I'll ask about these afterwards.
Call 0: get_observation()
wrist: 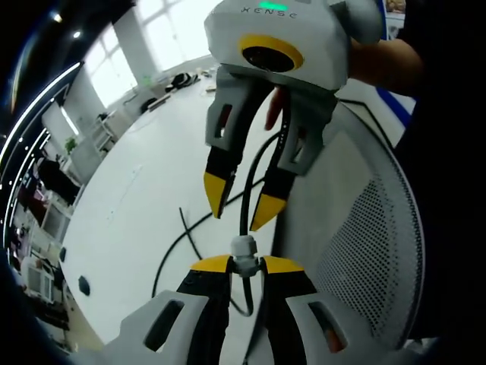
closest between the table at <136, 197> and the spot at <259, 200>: the spot at <259, 200>
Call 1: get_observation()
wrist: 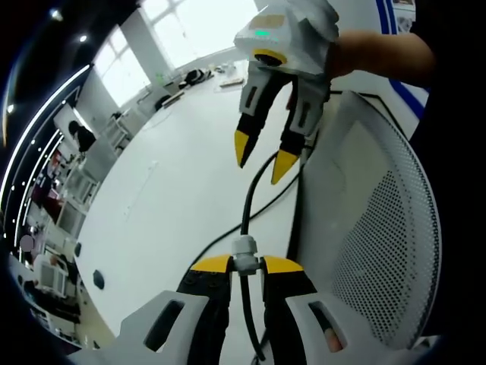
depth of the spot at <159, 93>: 131.6 centimeters
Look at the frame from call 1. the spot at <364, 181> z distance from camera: 16.5 centimeters
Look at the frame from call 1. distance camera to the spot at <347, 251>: 16.6 centimeters
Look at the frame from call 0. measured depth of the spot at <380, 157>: 12.5 centimeters
